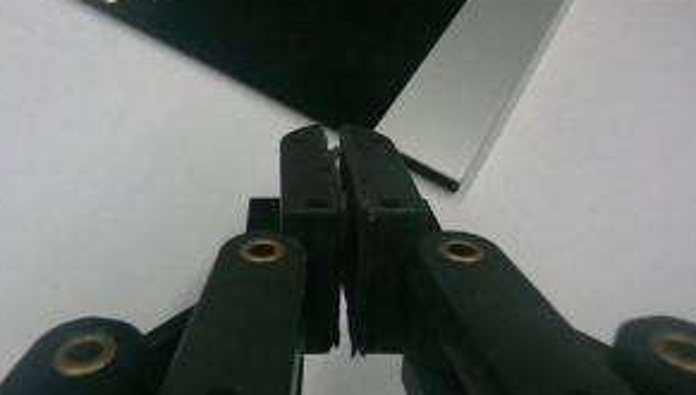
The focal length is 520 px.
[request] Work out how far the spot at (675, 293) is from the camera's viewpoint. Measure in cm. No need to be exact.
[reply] 14
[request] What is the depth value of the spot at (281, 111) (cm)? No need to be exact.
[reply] 16
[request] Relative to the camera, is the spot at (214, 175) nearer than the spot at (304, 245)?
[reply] no
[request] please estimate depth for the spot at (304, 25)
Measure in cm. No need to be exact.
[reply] 18
